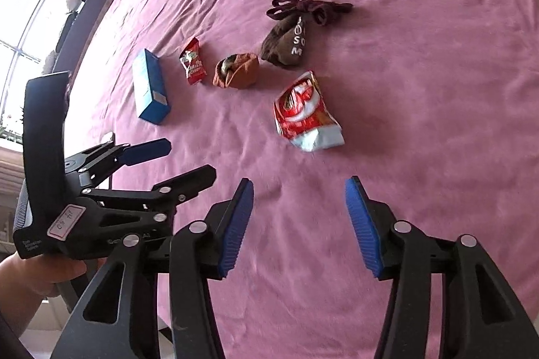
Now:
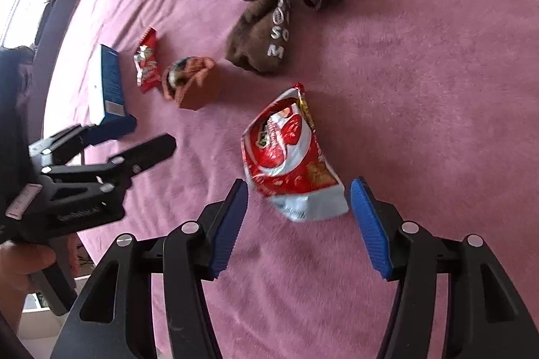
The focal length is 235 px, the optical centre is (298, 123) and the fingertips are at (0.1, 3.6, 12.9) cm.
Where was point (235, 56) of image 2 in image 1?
[268, 55]
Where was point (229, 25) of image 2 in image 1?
[262, 36]
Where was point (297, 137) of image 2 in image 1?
[311, 97]
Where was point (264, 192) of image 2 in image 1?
[288, 135]
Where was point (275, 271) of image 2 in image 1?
[292, 205]
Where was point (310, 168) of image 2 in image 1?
[318, 114]
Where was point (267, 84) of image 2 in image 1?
[289, 73]
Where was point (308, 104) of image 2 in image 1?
[317, 82]
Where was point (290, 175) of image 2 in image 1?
[306, 119]
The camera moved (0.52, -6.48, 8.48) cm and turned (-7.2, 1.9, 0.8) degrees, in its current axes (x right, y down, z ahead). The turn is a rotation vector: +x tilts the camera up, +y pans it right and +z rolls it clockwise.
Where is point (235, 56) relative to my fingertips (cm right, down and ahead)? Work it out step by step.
Same point in image 1: (268, 55)
Lens distortion: small
With the camera's turn undone = (268, 55) rotated by (7.2, -1.9, -0.8) degrees = (257, 22)
Disparity in y = 22 − 56 = -34 px
Pixels from centre = 22 − 123 = -101 px
Depth = (focal length × move down − pixels from centre × move ahead) ÷ disparity = (235 × (-6.48) − (-101) × 8.48) ÷ (-34) = (-1522.8 − (-856.48)) ÷ (-34) = -666.32 ÷ (-34) = 19.6 cm
Right of the camera ≈ -5.5 cm
Down from the camera ≈ -5.9 cm
From the fingertips = (right, down, depth) − fingertips = (-5.5, -5.9, 19.6) − (0.1, 3.6, 12.9) = (-5.6, -9.5, 6.7) cm
Between the fingers? no
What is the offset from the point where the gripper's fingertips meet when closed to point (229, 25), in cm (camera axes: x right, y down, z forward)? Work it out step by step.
Same point in image 1: (262, 36)
Lens distortion: too large to triangulate
Depth by eye ≈ 22.3 cm
Right of the camera ≈ -7.2 cm
Down from the camera ≈ -10.3 cm
From the fingertips = (right, down, depth) − fingertips = (-7.2, -10.3, 22.3) − (0.1, 3.6, 12.9) = (-7.3, -13.9, 9.4) cm
Between the fingers? no
